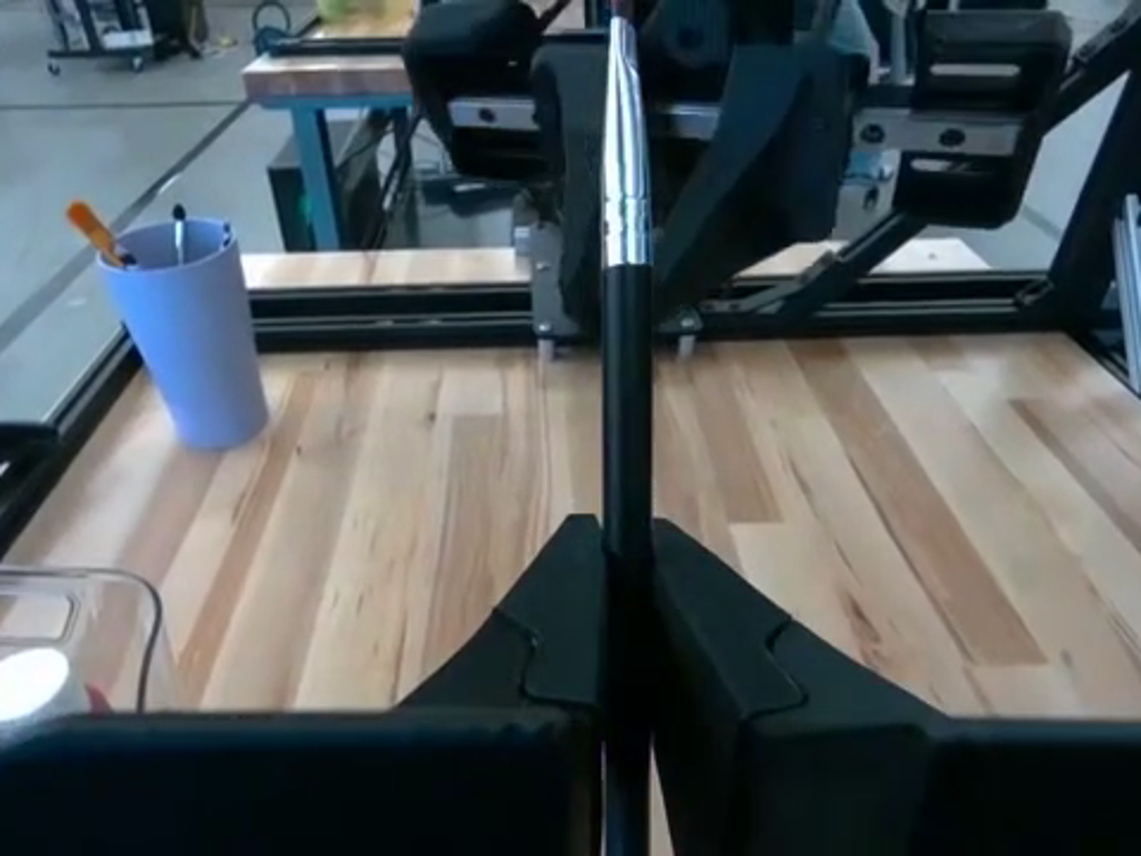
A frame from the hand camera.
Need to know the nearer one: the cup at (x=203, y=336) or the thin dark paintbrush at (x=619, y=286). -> The thin dark paintbrush.
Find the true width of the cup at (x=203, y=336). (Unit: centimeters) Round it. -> 7cm or so.
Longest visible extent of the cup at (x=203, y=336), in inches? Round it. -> 6in or so.
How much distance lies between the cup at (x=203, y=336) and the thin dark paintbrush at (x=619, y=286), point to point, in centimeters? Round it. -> It's about 42cm.
